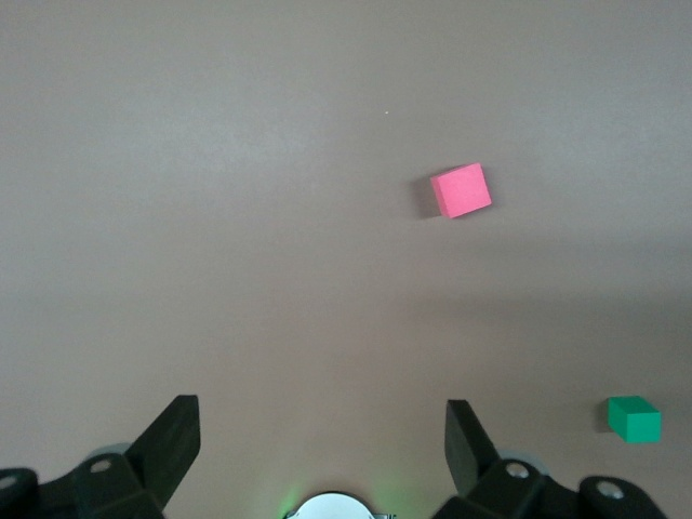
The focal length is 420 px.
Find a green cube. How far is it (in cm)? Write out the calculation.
Position in the image: (635, 417)
Edge pixels: (634, 396), (634, 442)
Span in pixels = 442 - 396 = 46 px
True span ~ 7.2 cm
Distance from the camera = focal length * true span / span in pixels = 420 * 7.2 / 46 = 65.7 cm
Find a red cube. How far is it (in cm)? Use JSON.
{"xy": [462, 191], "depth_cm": 56.7}
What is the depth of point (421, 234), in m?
0.64
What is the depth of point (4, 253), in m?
0.67
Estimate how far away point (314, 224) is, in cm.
64.0
